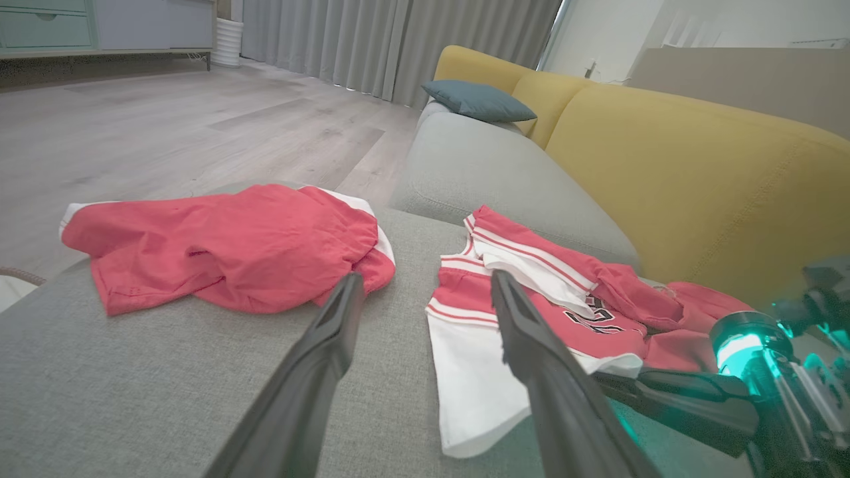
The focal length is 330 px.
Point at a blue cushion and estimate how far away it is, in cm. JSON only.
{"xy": [479, 99], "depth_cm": 160.2}
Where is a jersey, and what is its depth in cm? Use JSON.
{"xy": [567, 326], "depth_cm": 30.5}
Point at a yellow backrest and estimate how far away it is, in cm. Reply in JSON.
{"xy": [665, 172], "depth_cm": 75.8}
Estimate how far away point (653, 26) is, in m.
1.470
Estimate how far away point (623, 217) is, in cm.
85.3
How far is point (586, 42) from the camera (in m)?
2.204
